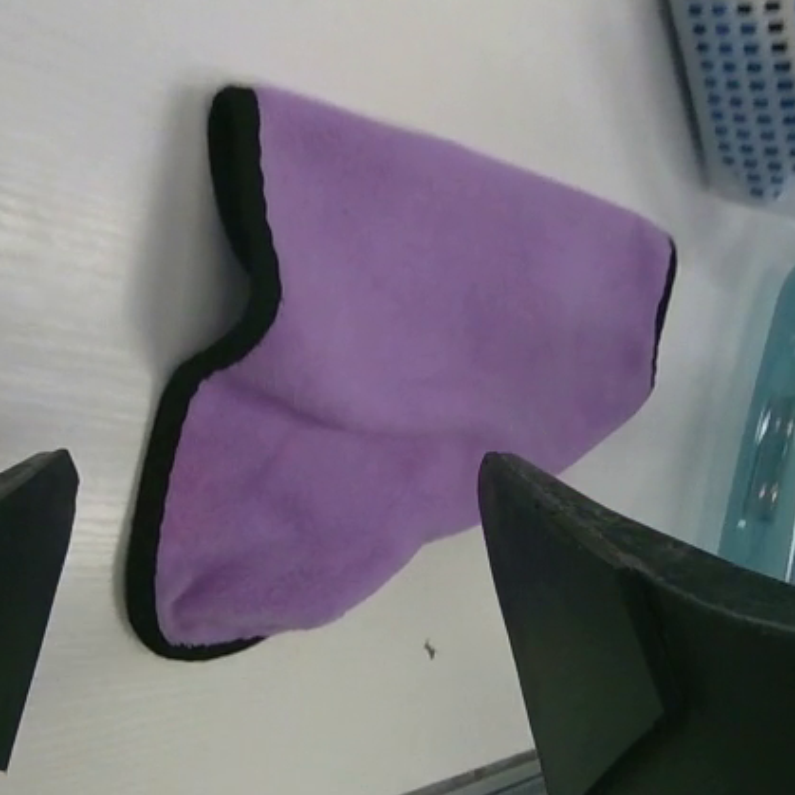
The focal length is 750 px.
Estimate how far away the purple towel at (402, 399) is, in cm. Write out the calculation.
Real span ≈ 18.5 cm
Endpoints: (365, 598), (451, 145)
Span in pixels = √((451 - 365)² + (598 - 145)²) = 461 px
Distance from the camera = focal length × real span / span in pixels = 750 × 18.5 / 461 = 30.1 cm
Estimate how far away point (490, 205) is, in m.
0.32
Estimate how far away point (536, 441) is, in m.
0.37
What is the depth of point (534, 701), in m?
0.12
